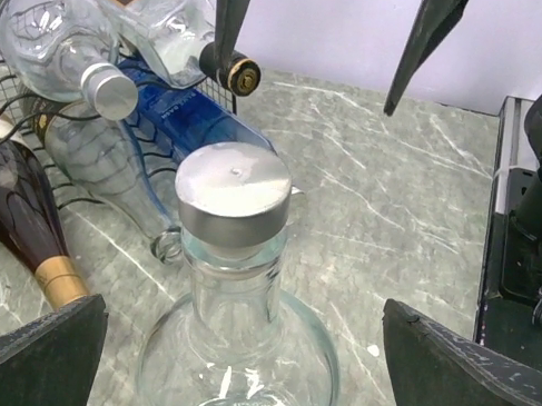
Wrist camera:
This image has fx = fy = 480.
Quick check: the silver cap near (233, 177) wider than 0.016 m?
yep
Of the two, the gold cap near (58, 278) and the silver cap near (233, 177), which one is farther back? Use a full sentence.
In terms of distance to the camera, between the gold cap near (58, 278) and the silver cap near (233, 177) the larger belongs to the gold cap.
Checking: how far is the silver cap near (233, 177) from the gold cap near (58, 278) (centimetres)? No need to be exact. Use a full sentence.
The distance separating the silver cap near (233, 177) and the gold cap near (58, 278) is roughly 25 cm.
